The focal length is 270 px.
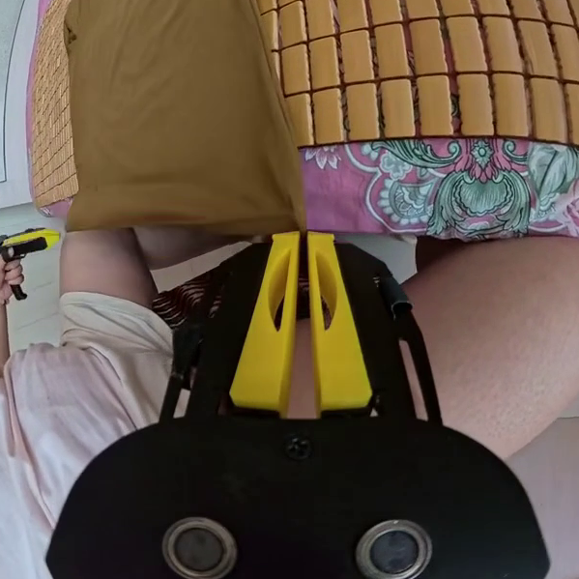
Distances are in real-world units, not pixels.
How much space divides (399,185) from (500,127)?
0.076m

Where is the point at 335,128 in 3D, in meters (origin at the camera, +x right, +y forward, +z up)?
(0.032, 0.158, 0.107)

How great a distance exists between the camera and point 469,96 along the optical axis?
0.110m

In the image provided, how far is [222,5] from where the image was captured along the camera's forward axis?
0.149m

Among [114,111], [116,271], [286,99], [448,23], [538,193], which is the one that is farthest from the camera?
[116,271]

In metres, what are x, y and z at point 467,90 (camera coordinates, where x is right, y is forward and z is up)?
(0.106, 0.108, 0.111)

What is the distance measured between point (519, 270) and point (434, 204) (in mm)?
73

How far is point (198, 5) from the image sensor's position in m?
0.158

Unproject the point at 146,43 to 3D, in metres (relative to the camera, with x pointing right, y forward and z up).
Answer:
(-0.174, 0.203, 0.274)

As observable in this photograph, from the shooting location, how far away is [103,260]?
0.396 m

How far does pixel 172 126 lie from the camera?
0.743 feet

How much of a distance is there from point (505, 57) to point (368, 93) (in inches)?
3.66

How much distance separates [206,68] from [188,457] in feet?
0.899

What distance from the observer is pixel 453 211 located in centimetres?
16.0

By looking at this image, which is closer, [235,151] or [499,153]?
[499,153]

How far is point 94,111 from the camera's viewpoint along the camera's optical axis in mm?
295

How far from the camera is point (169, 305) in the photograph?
15.75 inches

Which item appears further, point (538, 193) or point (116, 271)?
point (116, 271)

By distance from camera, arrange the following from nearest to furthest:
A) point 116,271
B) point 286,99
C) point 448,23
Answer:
1. point 448,23
2. point 286,99
3. point 116,271

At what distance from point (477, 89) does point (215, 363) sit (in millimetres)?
188

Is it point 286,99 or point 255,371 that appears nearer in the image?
point 255,371

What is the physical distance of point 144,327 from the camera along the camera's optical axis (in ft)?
1.200

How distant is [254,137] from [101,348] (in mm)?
314
